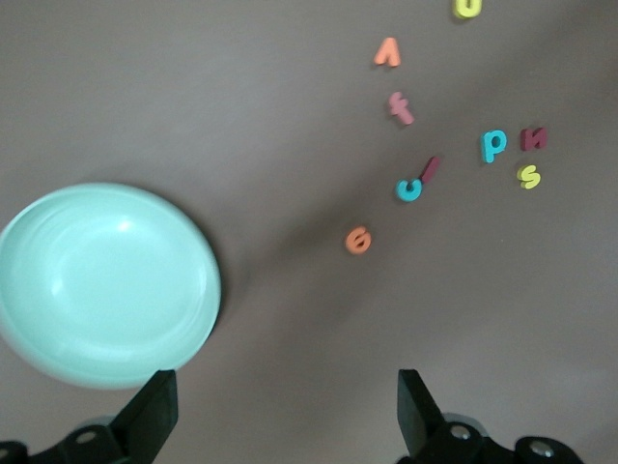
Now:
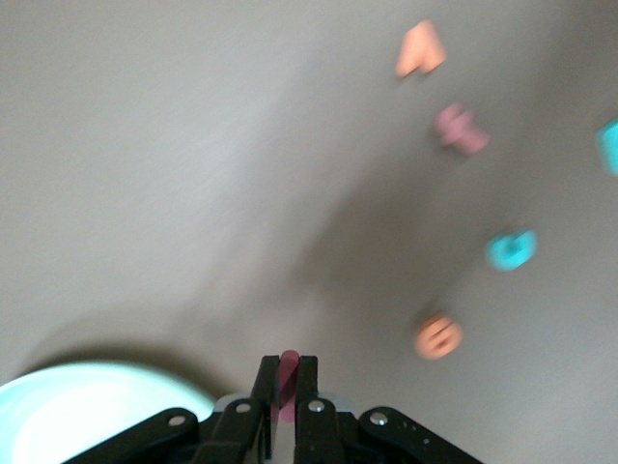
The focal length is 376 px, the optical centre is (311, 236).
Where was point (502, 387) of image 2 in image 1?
[393, 285]
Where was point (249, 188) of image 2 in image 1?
[265, 108]
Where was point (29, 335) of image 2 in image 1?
[89, 167]
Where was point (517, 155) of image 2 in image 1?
[431, 134]
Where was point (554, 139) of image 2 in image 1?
[454, 131]
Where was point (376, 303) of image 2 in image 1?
[326, 206]
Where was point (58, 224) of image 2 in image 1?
[133, 96]
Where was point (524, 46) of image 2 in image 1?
[448, 70]
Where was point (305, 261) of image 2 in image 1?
[289, 166]
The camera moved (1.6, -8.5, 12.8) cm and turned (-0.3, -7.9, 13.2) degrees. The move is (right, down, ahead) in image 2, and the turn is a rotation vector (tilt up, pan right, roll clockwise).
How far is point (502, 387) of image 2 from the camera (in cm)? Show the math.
Match in image 1: (393, 285)
Lens distortion: small
Corrected for the turn = (393, 285) rotated by (0.3, 7.9, -13.2) degrees = (458, 258)
Parallax in y = 258 - 387 = -129 px
Pixels from centre = 258 - 236 = 22 px
Depth = (focal length * move down - pixels from centre * move ahead) / parallax = (376 * (-8.5) - 22 * 12.8) / (-129) = (-3196 - 281.6) / (-129) = -3477.6 / (-129) = 27.0 cm
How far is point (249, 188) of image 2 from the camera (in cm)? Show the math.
Match in image 1: (265, 108)
Lens distortion: small
Corrected for the turn = (265, 108) rotated by (0.3, 7.9, -13.2) degrees = (289, 115)
Parallax in y = 115 - 188 = -73 px
Pixels from centre = 115 - 236 = -121 px
Depth = (focal length * move down - pixels from centre * move ahead) / parallax = (376 * (-8.5) - (-121) * 12.8) / (-73) = (-3196 - (-1548.8)) / (-73) = -1647.2 / (-73) = 22.6 cm
